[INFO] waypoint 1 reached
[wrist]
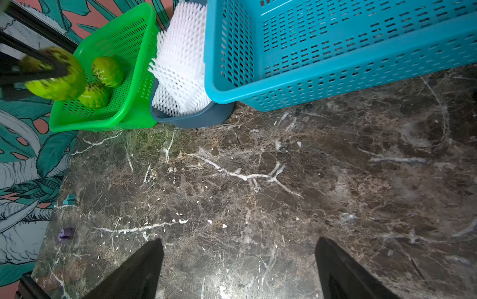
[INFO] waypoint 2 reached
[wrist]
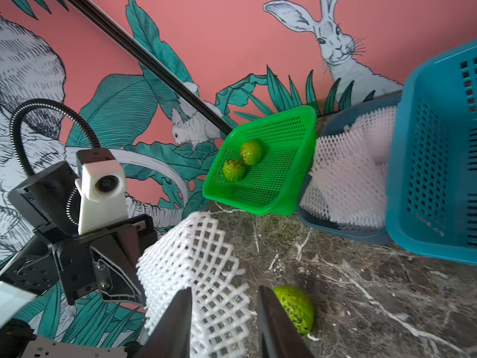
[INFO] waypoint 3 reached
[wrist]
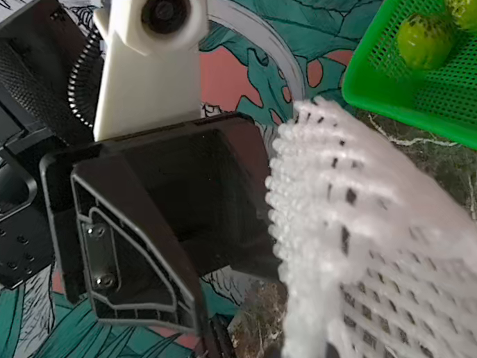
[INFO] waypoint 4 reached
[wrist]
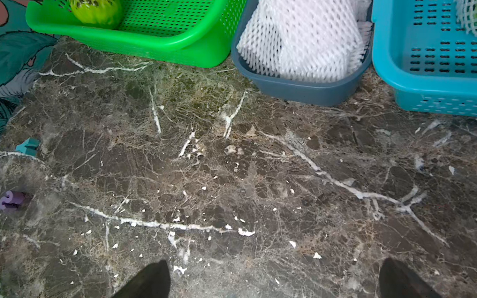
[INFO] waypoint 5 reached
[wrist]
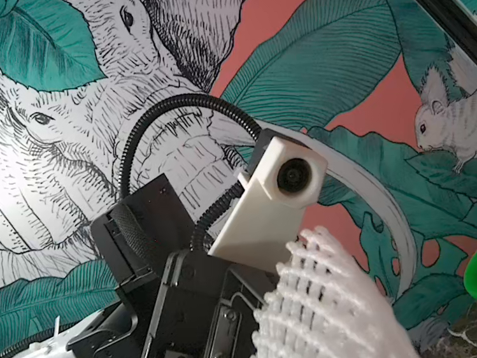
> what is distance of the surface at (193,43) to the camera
29.0 inches
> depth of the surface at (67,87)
29.1 inches
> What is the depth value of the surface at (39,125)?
29.3 inches
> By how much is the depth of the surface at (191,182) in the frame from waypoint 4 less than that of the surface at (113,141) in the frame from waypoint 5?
16.2 inches
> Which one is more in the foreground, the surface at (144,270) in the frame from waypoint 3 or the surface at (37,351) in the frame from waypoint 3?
the surface at (144,270) in the frame from waypoint 3
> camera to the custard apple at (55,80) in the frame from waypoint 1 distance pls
10.5 inches
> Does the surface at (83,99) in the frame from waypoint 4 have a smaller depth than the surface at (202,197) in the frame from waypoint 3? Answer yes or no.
no
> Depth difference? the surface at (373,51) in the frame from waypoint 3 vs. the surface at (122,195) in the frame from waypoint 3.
17.8 inches
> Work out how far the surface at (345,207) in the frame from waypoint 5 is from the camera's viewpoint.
29.5 inches
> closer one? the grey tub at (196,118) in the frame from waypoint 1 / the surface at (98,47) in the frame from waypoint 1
the grey tub at (196,118) in the frame from waypoint 1
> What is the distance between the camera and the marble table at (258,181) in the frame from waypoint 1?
10.2 inches
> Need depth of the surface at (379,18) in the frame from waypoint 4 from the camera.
7.1 inches
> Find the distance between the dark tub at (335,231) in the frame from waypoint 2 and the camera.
12.8 inches
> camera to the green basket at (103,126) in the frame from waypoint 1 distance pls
12.5 inches
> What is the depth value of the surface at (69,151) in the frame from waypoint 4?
17.4 inches
